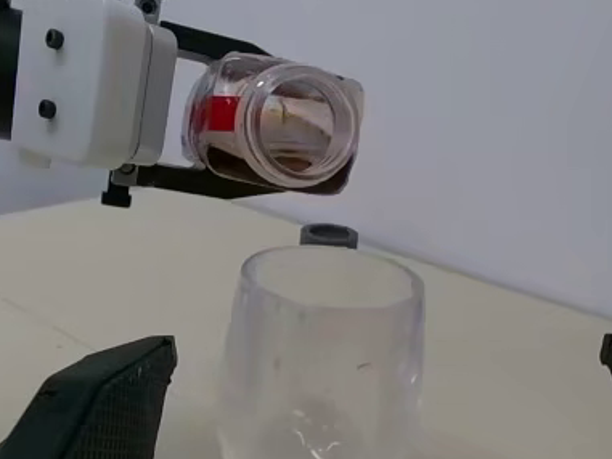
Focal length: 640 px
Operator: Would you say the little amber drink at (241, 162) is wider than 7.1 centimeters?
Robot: No.
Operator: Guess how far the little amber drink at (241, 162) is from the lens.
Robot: The little amber drink at (241, 162) sits about 20.9 centimeters away.
